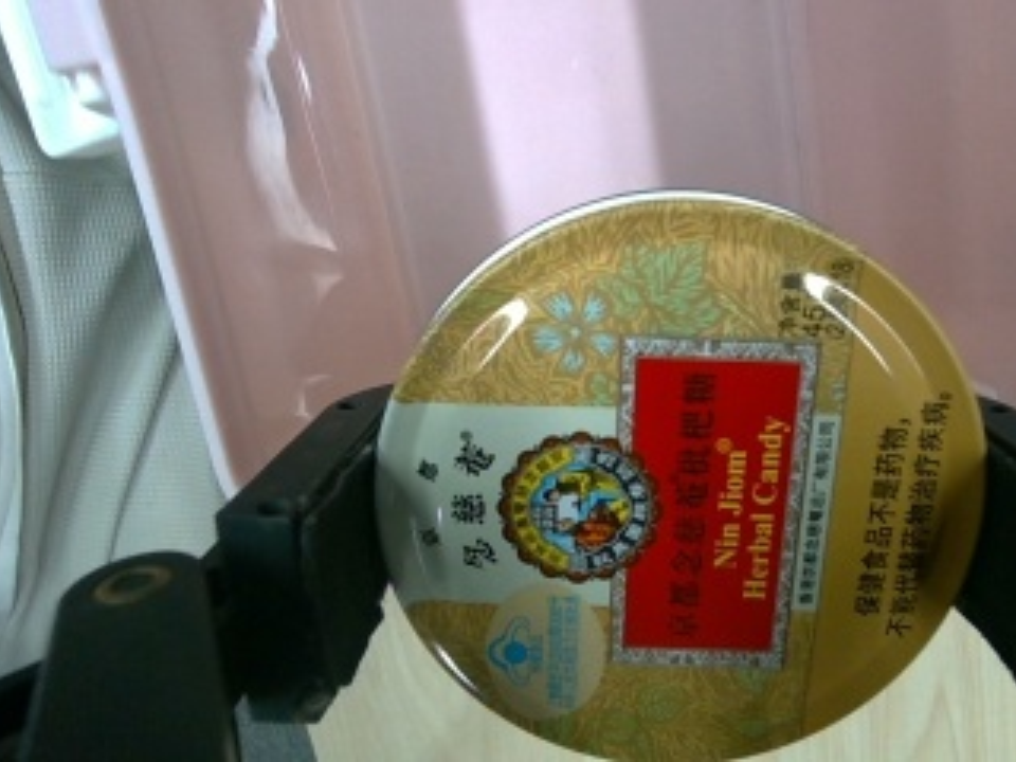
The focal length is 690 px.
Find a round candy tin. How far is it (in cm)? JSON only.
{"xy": [681, 477], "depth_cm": 6.8}
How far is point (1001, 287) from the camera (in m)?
0.139
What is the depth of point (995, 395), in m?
0.134
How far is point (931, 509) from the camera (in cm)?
7.0
